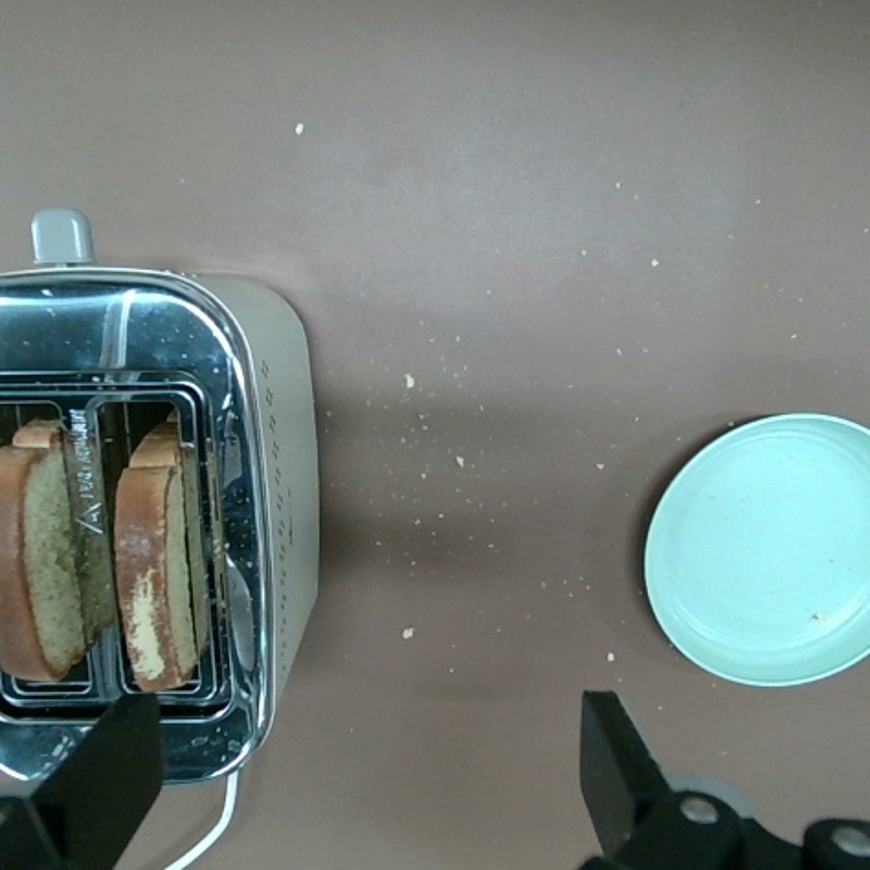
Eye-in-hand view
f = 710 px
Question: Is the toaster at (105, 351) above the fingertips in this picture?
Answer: Yes.

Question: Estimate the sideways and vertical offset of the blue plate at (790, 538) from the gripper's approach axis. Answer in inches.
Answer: 10.8 right, 1.6 down

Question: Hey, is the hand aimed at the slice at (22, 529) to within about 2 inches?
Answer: No.

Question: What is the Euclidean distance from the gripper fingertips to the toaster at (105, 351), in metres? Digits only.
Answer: 0.207

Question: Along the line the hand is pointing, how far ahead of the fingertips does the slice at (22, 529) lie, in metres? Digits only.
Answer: 0.110

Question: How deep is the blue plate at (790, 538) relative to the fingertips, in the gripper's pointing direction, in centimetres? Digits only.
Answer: 34.0

